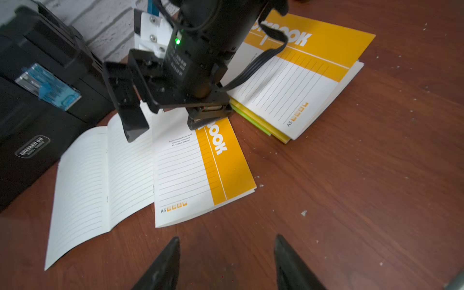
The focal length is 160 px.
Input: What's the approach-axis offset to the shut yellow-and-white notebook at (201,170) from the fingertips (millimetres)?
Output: 148mm
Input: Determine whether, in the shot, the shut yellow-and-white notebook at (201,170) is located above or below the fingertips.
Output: above
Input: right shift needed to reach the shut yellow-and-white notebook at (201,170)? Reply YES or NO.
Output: NO
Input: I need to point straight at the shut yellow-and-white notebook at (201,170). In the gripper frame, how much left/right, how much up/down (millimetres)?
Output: left by 42mm, down by 53mm
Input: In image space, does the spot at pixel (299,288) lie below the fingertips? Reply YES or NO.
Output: YES
